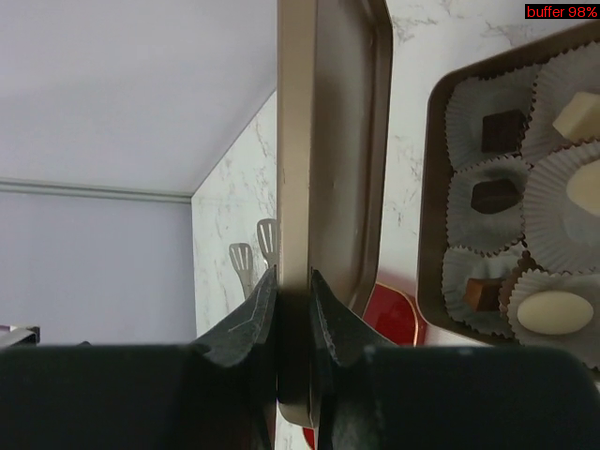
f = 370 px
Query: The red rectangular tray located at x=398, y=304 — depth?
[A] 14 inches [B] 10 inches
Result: A
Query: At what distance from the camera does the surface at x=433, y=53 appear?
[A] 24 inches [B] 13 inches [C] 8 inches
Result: B
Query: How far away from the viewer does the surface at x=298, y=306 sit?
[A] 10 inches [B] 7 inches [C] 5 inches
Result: C
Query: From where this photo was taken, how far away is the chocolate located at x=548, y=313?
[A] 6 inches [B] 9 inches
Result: B
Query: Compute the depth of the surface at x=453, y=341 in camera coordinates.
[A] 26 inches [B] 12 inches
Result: B
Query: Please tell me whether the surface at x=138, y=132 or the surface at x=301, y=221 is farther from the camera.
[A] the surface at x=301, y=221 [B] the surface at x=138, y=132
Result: B
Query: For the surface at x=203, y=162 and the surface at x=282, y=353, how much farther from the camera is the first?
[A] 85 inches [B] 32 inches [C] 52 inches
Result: B
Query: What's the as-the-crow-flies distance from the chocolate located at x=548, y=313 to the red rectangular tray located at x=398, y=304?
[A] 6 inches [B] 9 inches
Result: A
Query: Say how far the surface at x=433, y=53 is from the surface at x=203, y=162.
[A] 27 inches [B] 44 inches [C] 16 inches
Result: A
